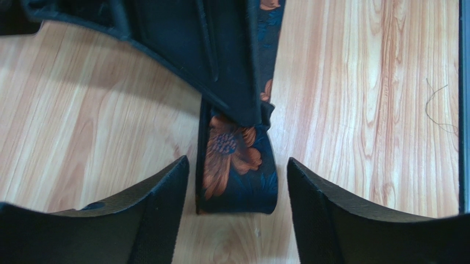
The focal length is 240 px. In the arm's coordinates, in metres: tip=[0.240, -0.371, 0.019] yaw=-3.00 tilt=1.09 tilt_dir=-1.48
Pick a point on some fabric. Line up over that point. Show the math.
Fabric: at (235, 171)
Spot straight below the gripper: (237, 164)
Error right in the picture ≈ -0.003 m
Error up in the picture ≈ -0.005 m
Picture right, in the arm's axes = (cos(yaw), sin(yaw)) = (cos(-3.00), sin(-3.00)) = (-0.990, -0.141)
Picture up, in the arm's axes = (-sin(yaw), cos(yaw)) = (0.141, -0.990)
Move = error right * picture right + error up * picture up = -0.003 * (-0.990, -0.141) + (-0.005) * (0.141, -0.990) = (0.002, 0.005) m
New position = tip + move = (0.240, -0.371) + (0.002, 0.005) = (0.242, -0.366) m
Distance to move = sqrt(0.002^2 + 0.005^2) = 0.005 m
Lined up before the move (within 0.02 m)? 0.005 < 0.02, so yes
